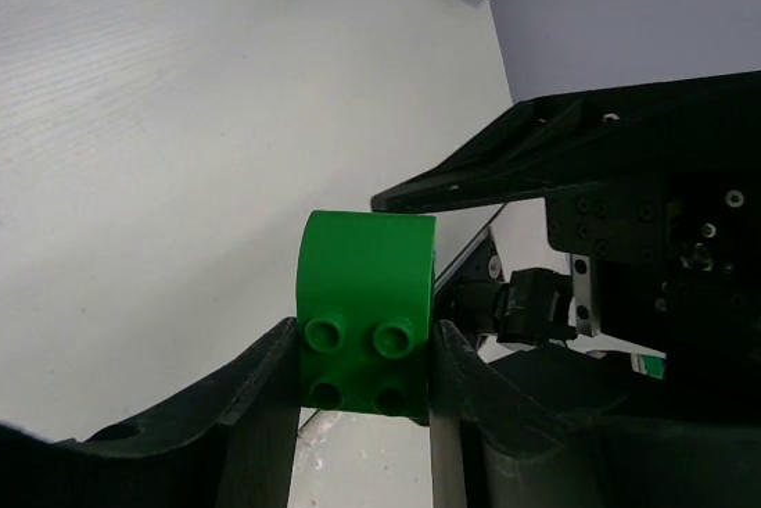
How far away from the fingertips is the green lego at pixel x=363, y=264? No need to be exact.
Looks like 3 centimeters.
